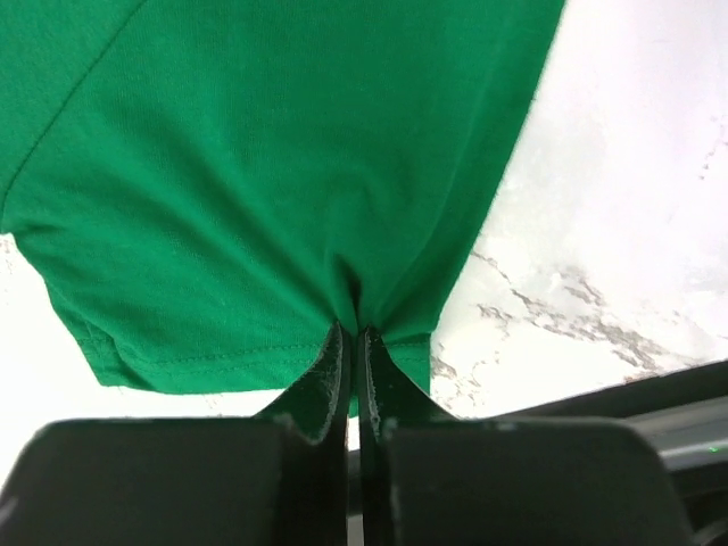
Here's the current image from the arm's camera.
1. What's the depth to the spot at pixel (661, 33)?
10.8 cm
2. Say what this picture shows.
A dark two-fingered gripper pinches the edge of a green cloth garment lying on a white marbled surface.
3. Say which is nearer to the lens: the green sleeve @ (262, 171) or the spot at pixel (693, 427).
The green sleeve @ (262, 171)
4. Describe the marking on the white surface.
It has irregular grey veins, like marble.
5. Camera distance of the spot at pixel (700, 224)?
12.9 cm
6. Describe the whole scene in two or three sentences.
A piece of green fabric, which looks like part of a garment, lies on a white surface with grey marbled veins. Two dark gripper fingers at the bottom of the view meet at the fabric's hemmed edge, and the cloth is bunched up around their tips. A dark and grey bar-like object runs along the lower right.
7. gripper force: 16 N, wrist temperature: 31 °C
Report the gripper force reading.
16 N
